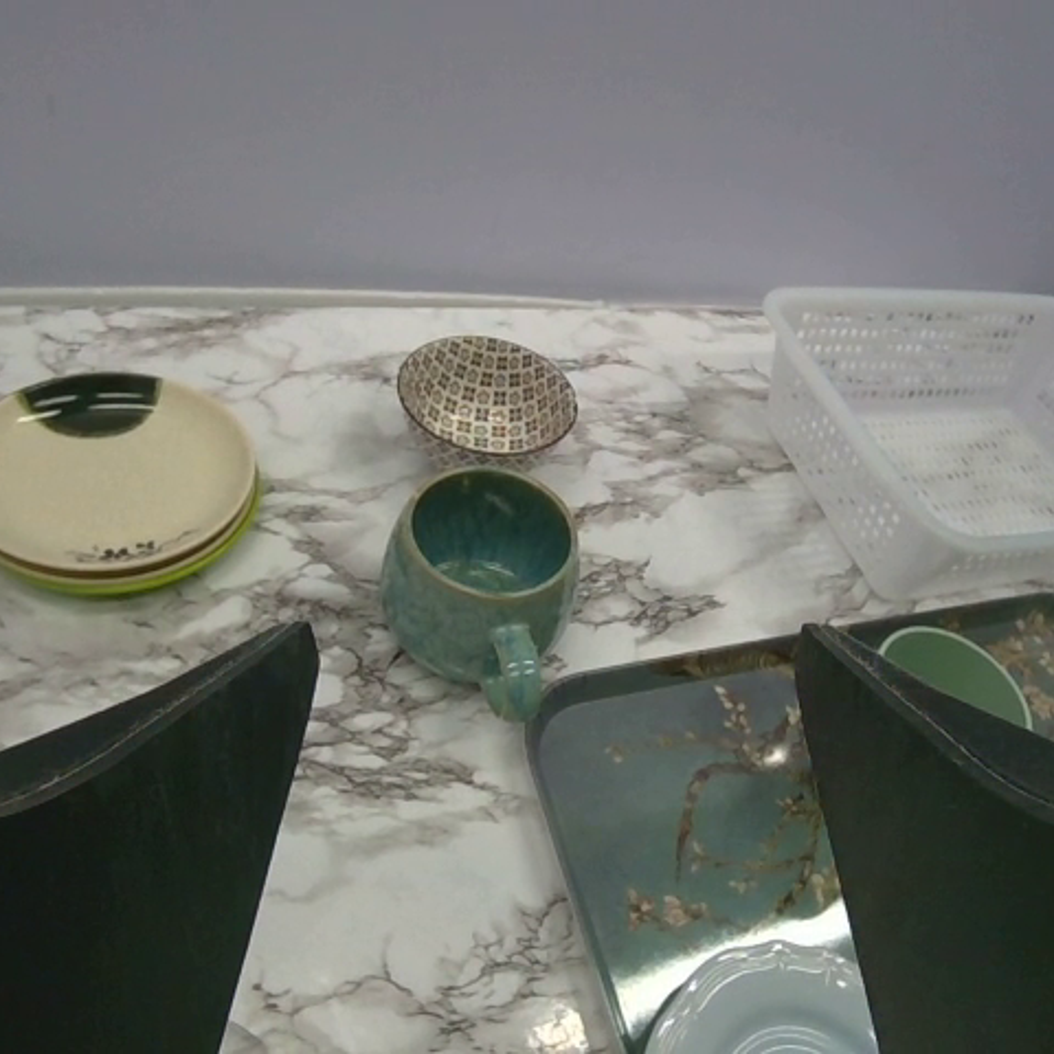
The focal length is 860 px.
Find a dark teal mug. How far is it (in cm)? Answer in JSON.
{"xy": [508, 598], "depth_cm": 41.9}
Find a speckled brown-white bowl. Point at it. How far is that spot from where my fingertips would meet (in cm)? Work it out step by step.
Where the fingertips would meet: pixel (553, 646), depth ≈ 14.9 cm
Speckled brown-white bowl: pixel (484, 400), depth ≈ 60.8 cm
Ahead = object depth - fingertip depth = 60.8 - 14.9 = 45.9 cm
Right of the fingertips ≈ -6.8 cm
Down from the fingertips ≈ -11.5 cm
Distance = √(ahead² + right² + down²) = √(45.9² + (-6.8)² + (-11.5)²) = 47.8 cm
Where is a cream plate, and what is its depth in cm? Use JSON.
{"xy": [93, 473], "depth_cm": 48.7}
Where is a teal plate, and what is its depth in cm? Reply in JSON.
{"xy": [668, 763], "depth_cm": 46.8}
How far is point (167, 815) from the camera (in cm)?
10.0
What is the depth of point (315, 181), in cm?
62.7
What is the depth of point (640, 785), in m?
0.46
